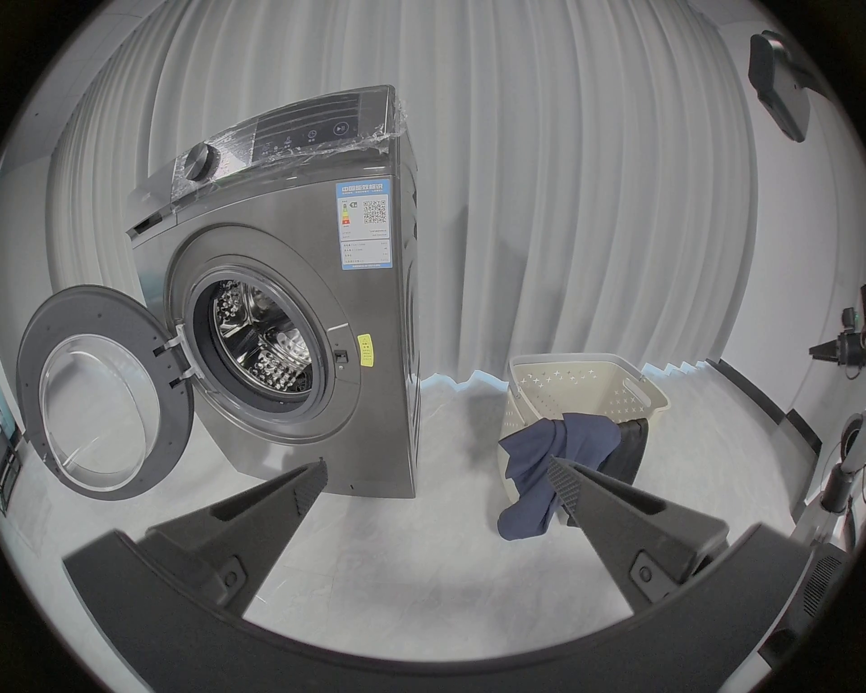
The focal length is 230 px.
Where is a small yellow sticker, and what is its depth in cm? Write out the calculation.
Location: (365, 349)
Edge pixels: (364, 333), (368, 367)
Apparent span = sqrt((368 - 364)^2 + (367 - 333)^2) = 34 px
Physical span: about 5.3 cm
Distance = focal length * physical span / apparent span = 230 * 5.3 / 34 = 35.9 cm
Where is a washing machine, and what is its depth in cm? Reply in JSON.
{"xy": [298, 297], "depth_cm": 31.7}
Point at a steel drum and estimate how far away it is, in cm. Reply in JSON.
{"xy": [262, 339], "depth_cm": 67.0}
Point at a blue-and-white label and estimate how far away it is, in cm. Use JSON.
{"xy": [365, 225], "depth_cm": 26.2}
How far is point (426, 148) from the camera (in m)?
0.643
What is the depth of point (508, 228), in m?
0.777
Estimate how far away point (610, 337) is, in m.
0.974
